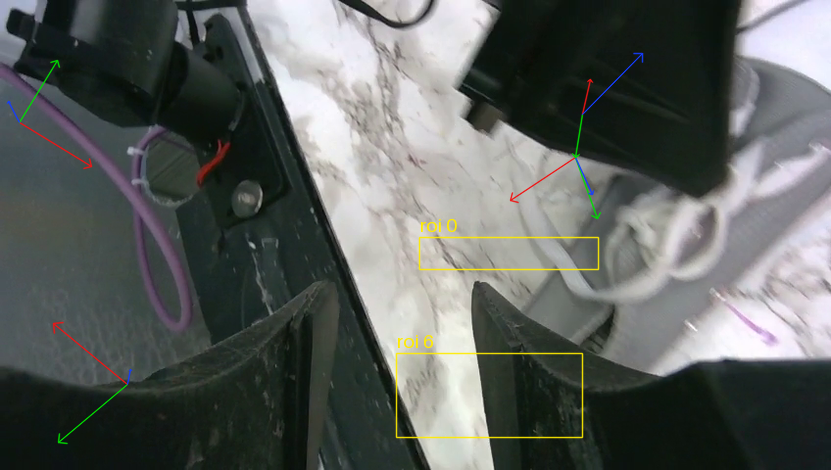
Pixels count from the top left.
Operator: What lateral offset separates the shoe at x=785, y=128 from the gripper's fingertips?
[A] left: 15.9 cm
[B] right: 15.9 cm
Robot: B
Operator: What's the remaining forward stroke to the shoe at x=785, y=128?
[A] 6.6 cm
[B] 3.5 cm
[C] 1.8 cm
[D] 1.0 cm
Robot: A
